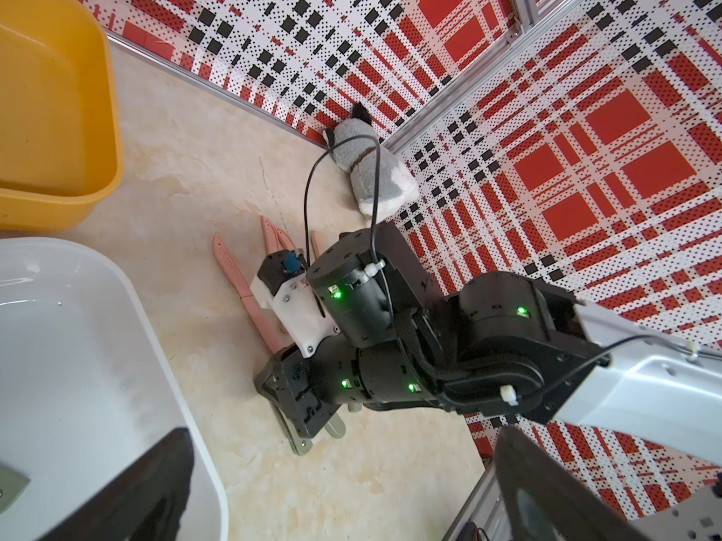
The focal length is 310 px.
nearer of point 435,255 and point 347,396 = Point 347,396.
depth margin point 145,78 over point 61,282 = 6.9 inches.
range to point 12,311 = 8.5 inches.
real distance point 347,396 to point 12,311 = 10.2 inches.
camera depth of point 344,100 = 27.4 inches.
